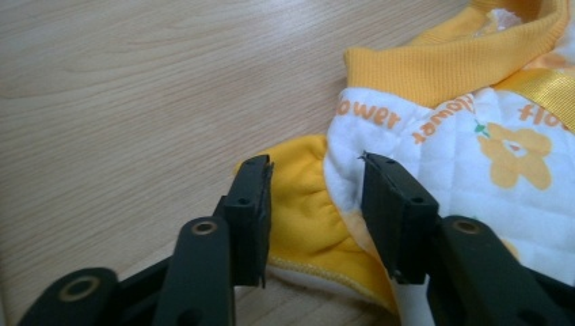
1. Compute the norm of the vector from the spot at (289, 279) to the spot at (318, 177). (Unit: cm)
4
2. depth of the spot at (370, 141)
(Unit: cm)
10
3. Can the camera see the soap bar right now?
No
4. Give a pixel on a yellow sleeve, and its distance along the optical axis in cm.
(299, 204), 10 cm
